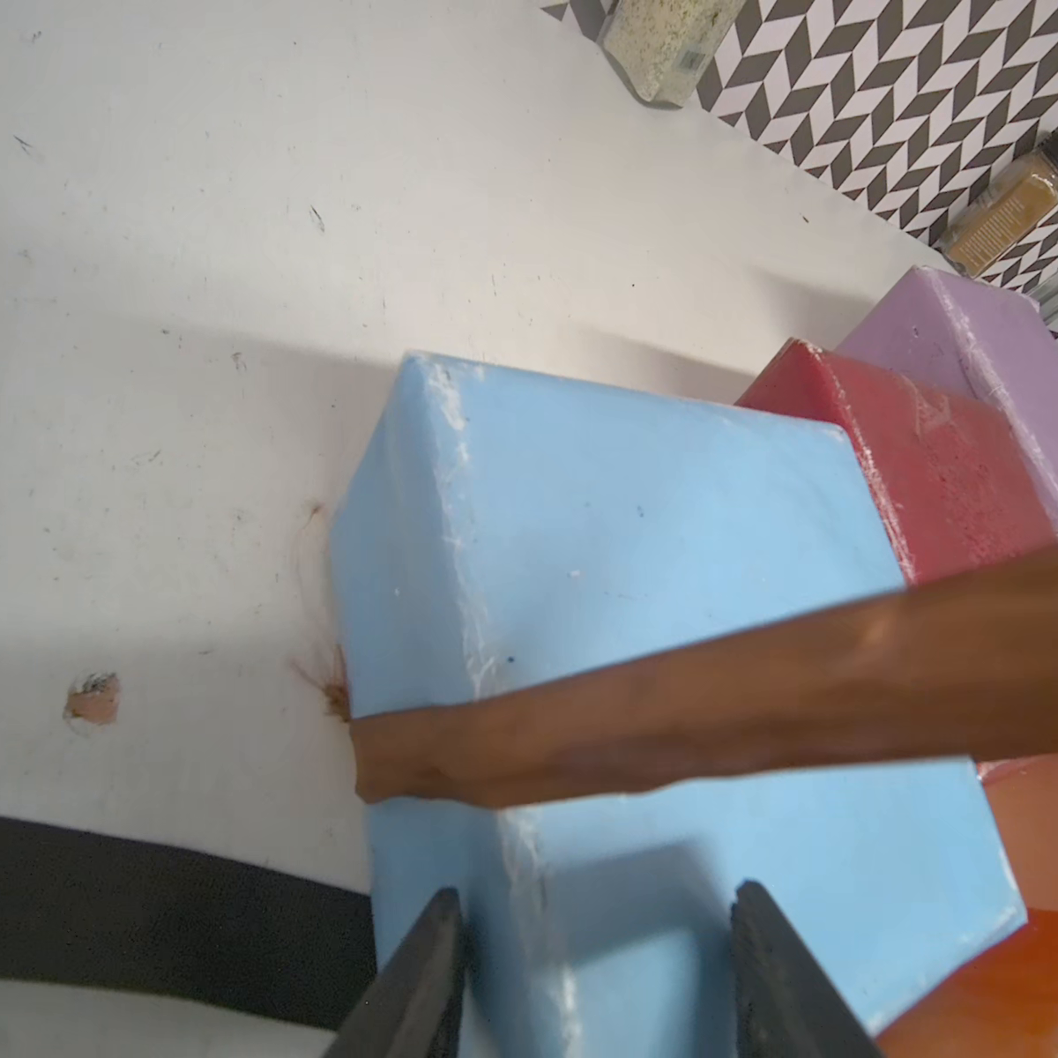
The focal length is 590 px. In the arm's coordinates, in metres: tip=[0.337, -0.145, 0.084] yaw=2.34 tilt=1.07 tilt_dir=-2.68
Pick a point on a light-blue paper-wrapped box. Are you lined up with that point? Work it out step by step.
Light-blue paper-wrapped box: at (630, 551)
Going straight down, the gripper lands at: (549, 887)
Offset right in the image ≈ 0.013 m
Offset up in the image ≈ 0.056 m
Image right, in the arm's axes = (cos(yaw), sin(yaw)) = (cos(2.34), sin(2.34)) = (-0.696, 0.718)
Image up, in the arm's axes = (-sin(yaw), cos(yaw)) = (-0.718, -0.696)
Move = offset right × image right + offset up × image up = 0.013 × (-0.696, 0.718) + 0.056 × (-0.718, -0.696) = (-0.049, -0.030) m
Target = tip + move = (0.337, -0.145) + (-0.049, -0.030) = (0.288, -0.175) m
Length of the move = √((-0.049)² + (-0.030)²) = 0.057 m
Lined up (within 0.02 m)? 0.057 ≥ 0.02, so no
